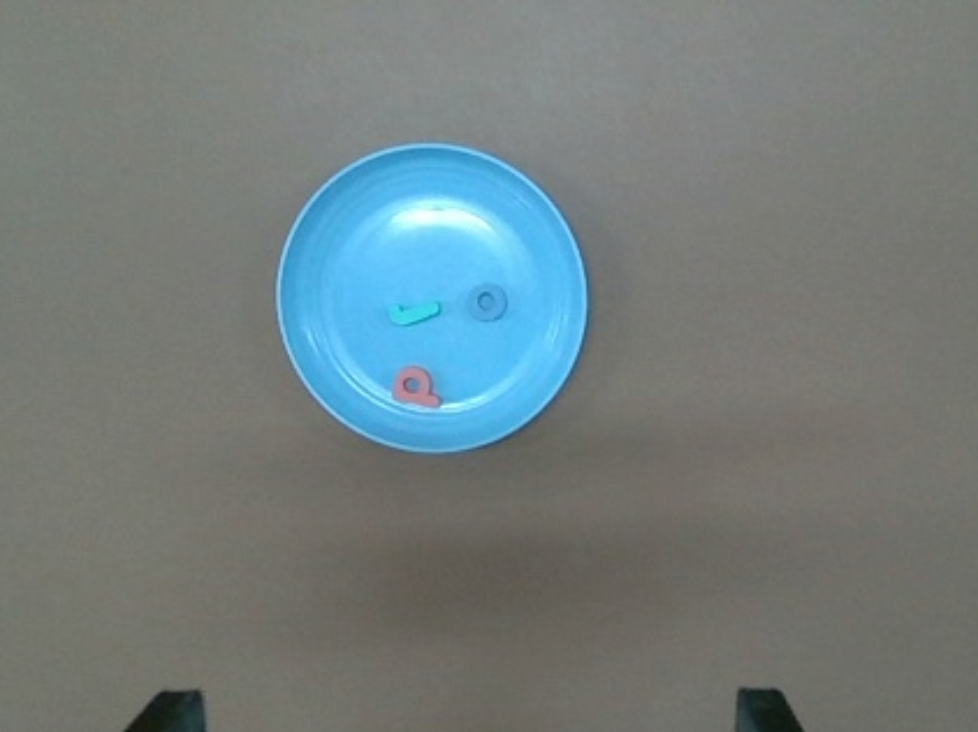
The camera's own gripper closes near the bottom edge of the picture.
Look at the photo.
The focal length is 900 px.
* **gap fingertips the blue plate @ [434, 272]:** 44.2 centimeters
